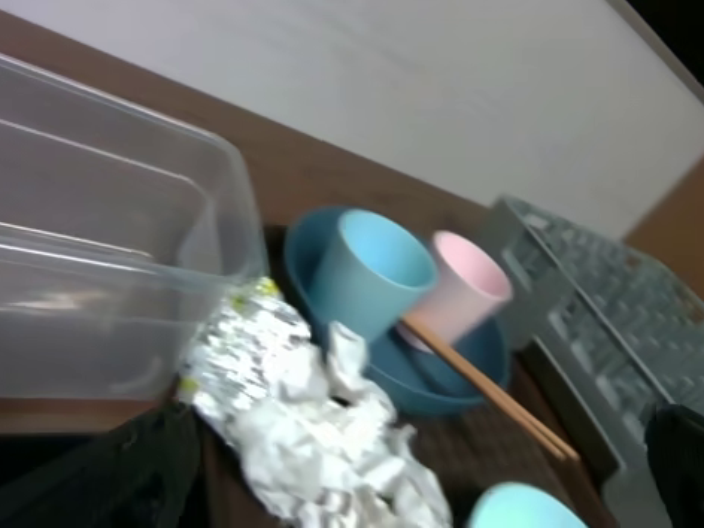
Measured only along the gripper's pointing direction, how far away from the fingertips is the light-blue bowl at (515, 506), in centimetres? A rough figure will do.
12
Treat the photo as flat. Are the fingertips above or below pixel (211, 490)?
above
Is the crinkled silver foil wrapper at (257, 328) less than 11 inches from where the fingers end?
yes
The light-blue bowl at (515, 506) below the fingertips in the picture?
yes
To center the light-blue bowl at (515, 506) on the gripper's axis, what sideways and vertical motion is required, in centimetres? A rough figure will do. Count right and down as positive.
[+6, +18]
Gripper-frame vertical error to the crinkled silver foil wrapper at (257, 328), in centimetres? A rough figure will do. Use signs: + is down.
+9
